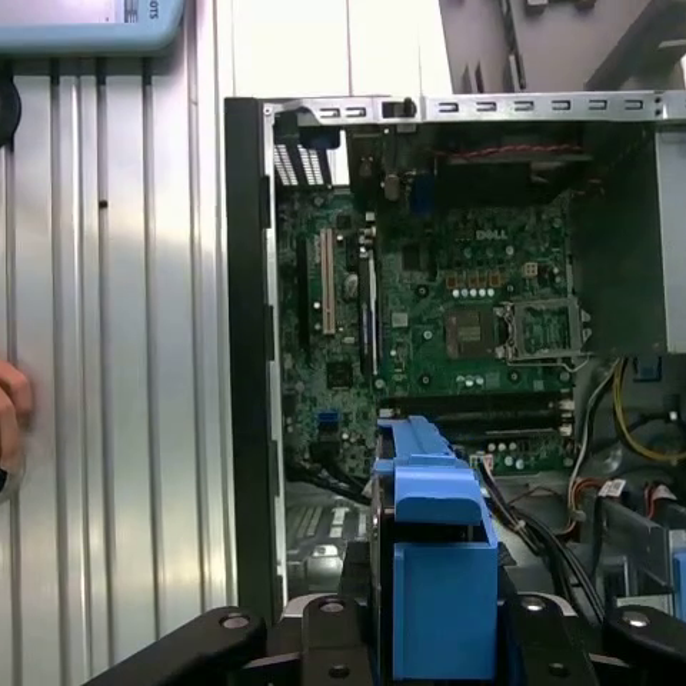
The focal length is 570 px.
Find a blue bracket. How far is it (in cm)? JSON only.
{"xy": [443, 579], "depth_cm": 11.7}
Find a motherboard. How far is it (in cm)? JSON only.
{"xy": [440, 315], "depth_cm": 47.8}
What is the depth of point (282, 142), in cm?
37.2
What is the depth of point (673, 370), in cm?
49.2
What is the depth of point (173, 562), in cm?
47.8
